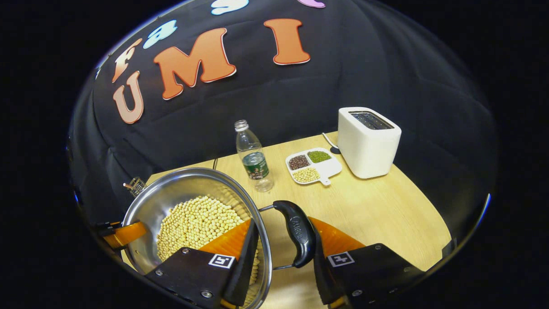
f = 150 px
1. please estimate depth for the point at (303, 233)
Depth: 9.8 centimeters.
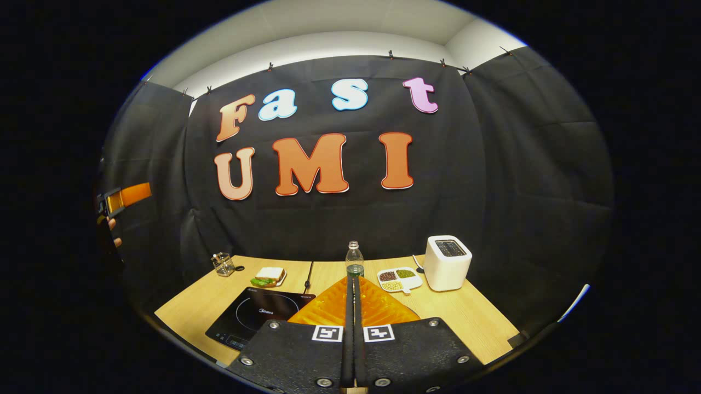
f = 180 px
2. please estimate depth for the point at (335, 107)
Depth: 72.2 centimeters.
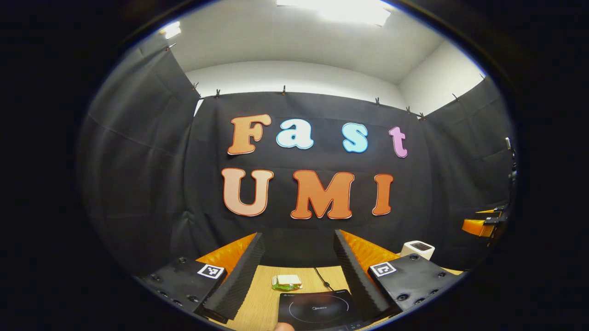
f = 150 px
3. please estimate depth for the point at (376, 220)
Depth: 76.8 centimeters.
